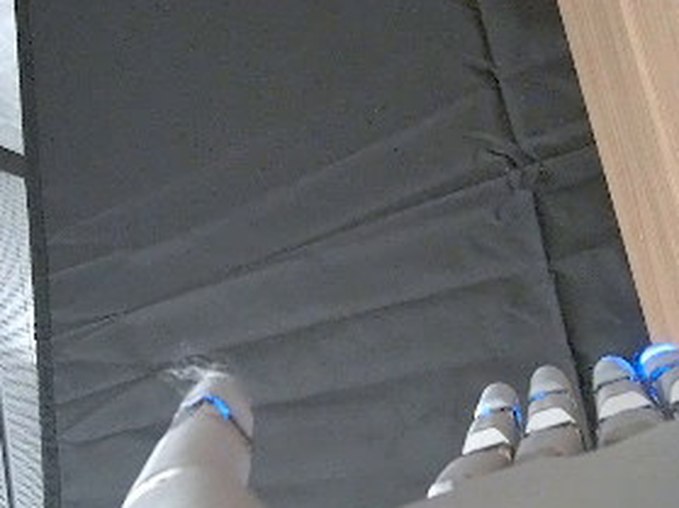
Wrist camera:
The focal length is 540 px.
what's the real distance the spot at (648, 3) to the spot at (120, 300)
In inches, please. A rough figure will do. The distance of the spot at (648, 3) from the spot at (120, 300) is about 30 in.
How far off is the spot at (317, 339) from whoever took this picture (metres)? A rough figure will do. The range from the camera to the spot at (317, 339) is 0.70 m.
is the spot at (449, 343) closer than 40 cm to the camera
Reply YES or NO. NO.
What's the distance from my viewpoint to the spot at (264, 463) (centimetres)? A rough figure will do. In this image, the depth of the spot at (264, 463) is roughly 70 cm.
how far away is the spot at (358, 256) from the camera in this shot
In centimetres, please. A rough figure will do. Relative to the camera, the spot at (358, 256) sits at a depth of 70 cm.
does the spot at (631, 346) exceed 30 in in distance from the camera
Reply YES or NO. NO.
